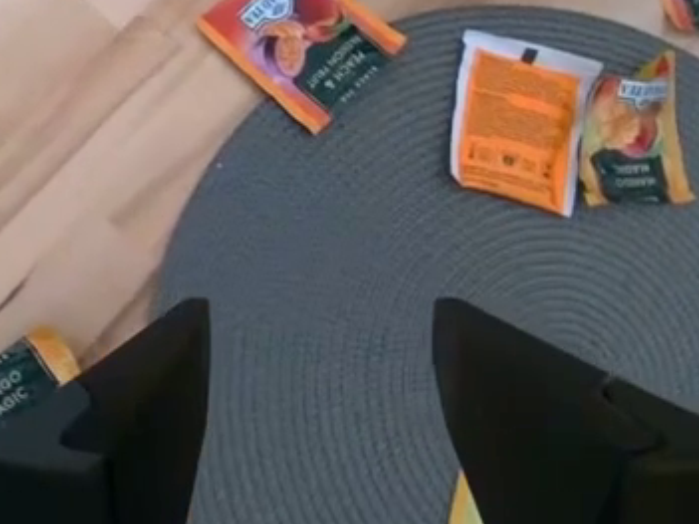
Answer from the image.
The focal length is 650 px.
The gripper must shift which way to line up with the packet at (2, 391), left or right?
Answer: Looks like left.
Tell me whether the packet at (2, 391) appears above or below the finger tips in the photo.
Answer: The packet at (2, 391) appears below the finger tips in the photo.
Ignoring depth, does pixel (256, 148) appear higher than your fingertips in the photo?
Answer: Yes.
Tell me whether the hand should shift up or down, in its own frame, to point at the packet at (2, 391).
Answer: Shift down.
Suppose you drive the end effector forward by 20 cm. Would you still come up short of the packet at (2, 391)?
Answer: No.
